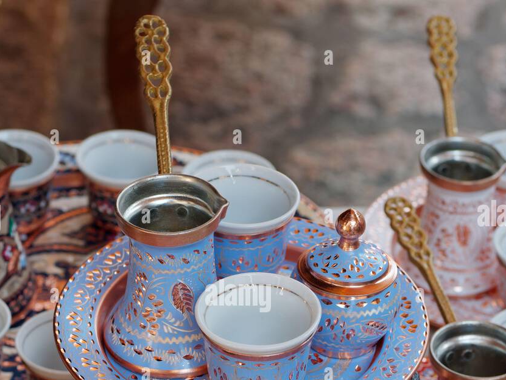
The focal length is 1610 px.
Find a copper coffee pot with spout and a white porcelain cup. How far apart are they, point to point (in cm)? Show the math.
Copper coffee pot with spout: pixel (164, 241), depth ≈ 83.7 cm
White porcelain cup: pixel (258, 338), depth ≈ 87.4 cm
Gap across the image ≈ 7.1 cm
Depth gap = 87.4 − 83.7 = 3.7 cm
Distance = √(gap across the image² + depth gap²) = √(7.1² + 3.7²) = 8.0 cm
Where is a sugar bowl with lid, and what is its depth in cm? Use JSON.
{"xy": [351, 290], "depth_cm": 86.6}
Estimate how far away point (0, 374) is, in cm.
104.9
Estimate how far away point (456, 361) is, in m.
0.961
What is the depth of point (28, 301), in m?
1.107
